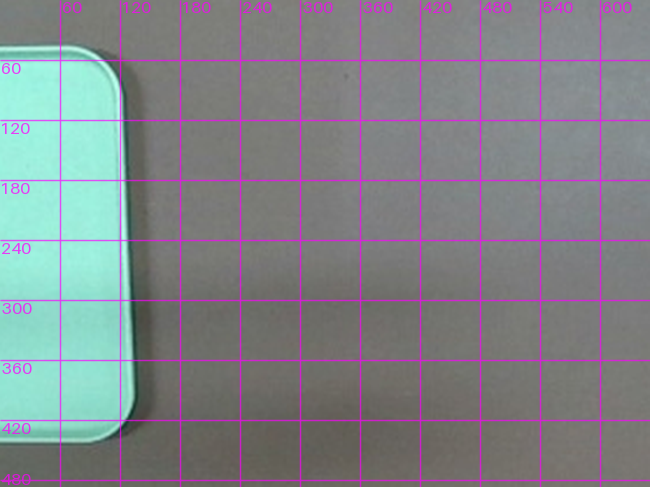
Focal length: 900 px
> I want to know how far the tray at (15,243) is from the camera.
64.4 cm
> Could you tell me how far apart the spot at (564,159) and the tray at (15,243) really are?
37.3 cm
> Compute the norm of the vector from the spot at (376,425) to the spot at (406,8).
27.8 cm
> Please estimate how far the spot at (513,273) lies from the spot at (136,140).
26.7 cm
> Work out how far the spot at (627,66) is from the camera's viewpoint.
56.7 cm
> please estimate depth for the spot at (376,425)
61.3 cm
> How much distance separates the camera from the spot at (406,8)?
59.0 cm
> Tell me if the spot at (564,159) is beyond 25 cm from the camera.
Yes
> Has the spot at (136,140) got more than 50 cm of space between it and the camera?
Yes
